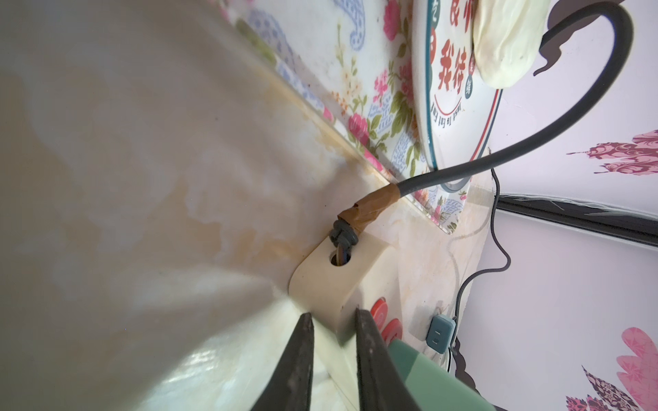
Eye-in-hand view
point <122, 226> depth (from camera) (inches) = 2.2
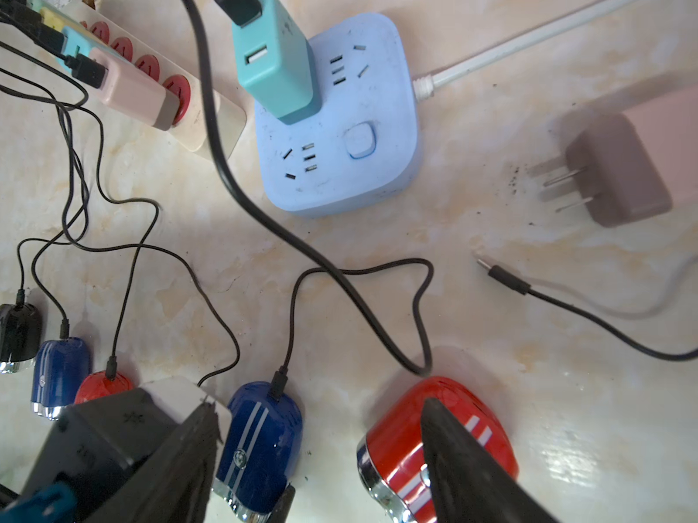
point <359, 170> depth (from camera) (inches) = 6.4
